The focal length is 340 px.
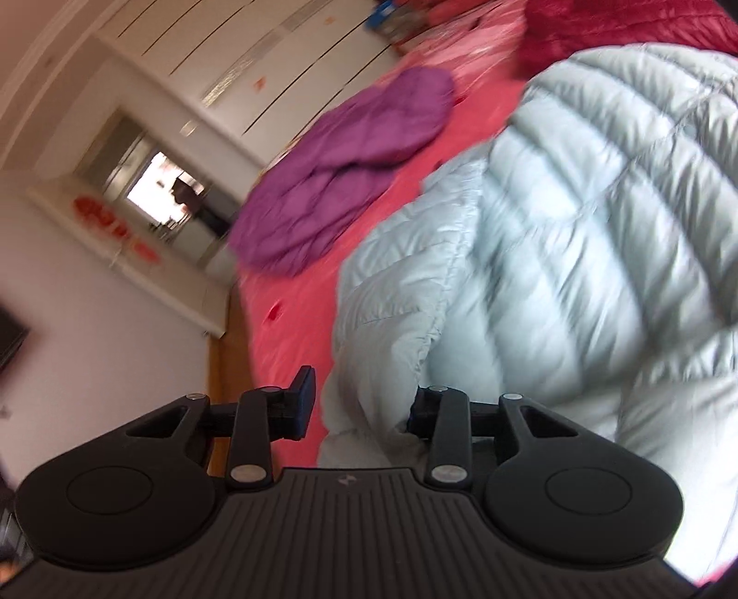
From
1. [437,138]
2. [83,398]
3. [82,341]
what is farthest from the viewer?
[82,341]

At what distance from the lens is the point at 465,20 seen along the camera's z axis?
978 millimetres

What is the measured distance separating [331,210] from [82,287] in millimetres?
2027

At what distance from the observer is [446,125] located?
37.6cm

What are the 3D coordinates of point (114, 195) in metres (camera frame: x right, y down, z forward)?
(-2.142, -0.896, 2.375)

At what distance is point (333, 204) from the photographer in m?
0.397

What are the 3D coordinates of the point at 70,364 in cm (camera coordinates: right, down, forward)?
(-138.2, 32.8, 119.5)

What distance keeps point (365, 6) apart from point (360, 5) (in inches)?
1.87

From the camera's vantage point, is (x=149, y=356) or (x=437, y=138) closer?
(x=437, y=138)

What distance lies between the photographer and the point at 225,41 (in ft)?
5.741

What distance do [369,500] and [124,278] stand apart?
253.5 centimetres

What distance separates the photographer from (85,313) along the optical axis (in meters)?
1.492

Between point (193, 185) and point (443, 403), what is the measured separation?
315.1 cm

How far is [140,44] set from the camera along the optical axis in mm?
1514

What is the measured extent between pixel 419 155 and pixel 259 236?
0.730 ft

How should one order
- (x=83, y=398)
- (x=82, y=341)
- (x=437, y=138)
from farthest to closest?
1. (x=82, y=341)
2. (x=83, y=398)
3. (x=437, y=138)

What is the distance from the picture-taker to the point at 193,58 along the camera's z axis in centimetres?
171.4

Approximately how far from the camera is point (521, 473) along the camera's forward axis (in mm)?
53

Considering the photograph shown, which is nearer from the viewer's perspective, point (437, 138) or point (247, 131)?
point (437, 138)

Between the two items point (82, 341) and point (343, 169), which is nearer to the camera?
point (343, 169)

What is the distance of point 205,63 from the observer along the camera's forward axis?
1763 mm

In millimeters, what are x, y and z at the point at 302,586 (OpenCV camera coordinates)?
(-7, 38, 32)

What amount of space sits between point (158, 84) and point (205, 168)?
835 mm
